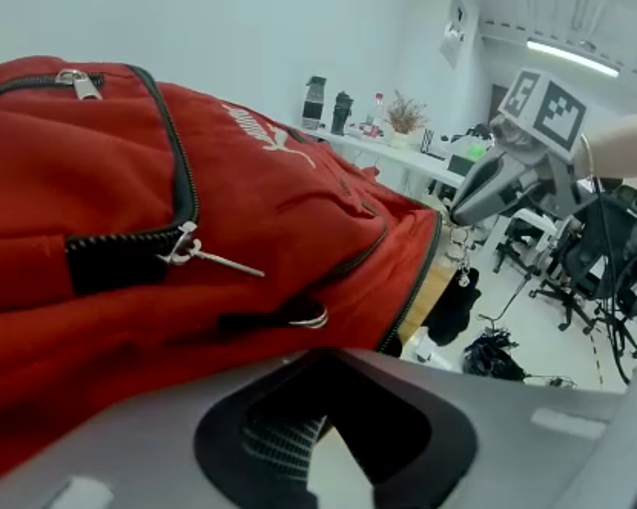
**Question:** How much distance separates the camera from point x=399, y=115?
**Answer:** From where the picture was taken, point x=399, y=115 is about 99.4 cm away.

**Question:** If you stretched a string from point x=404, y=221 straight to point x=246, y=227, how long would it be?
**Answer:** Taking depth into account, point x=404, y=221 and point x=246, y=227 are 19.1 cm apart.

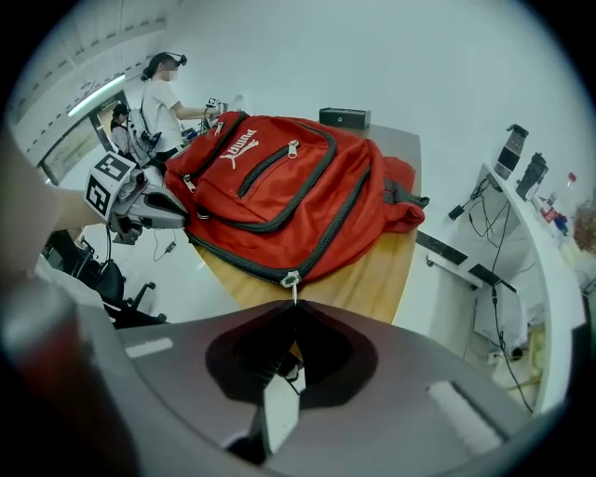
**Question:** How much distance separates the camera from point x=217, y=146?
**Answer:** From where the picture was taken, point x=217, y=146 is about 22.0 cm away.

**Question:** If you stretched a string from point x=229, y=250 straight to point x=366, y=136, how long would it be?
**Answer:** Taking depth into account, point x=229, y=250 and point x=366, y=136 are 61.8 cm apart.

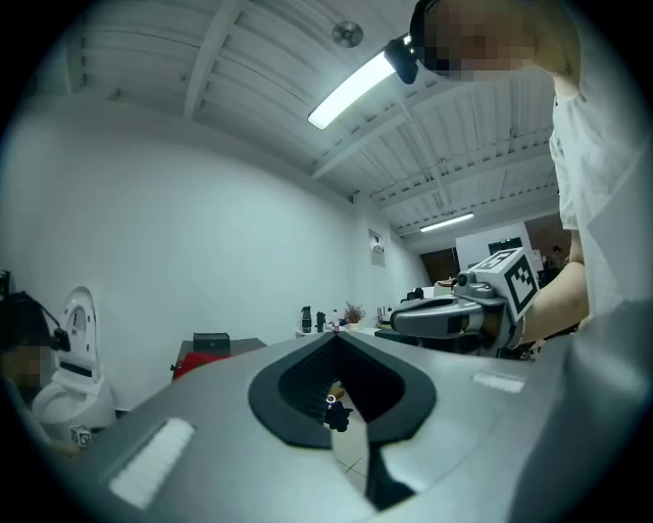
**Question:** How much distance separates the camera from point x=408, y=212?
**Answer:** From where the picture was taken, point x=408, y=212 is about 318.2 cm away.

**Question:** If you stretched a string from point x=325, y=352 straight to point x=323, y=214, how long would it be?
**Answer:** Taking depth into account, point x=325, y=352 and point x=323, y=214 are 204.0 cm apart.

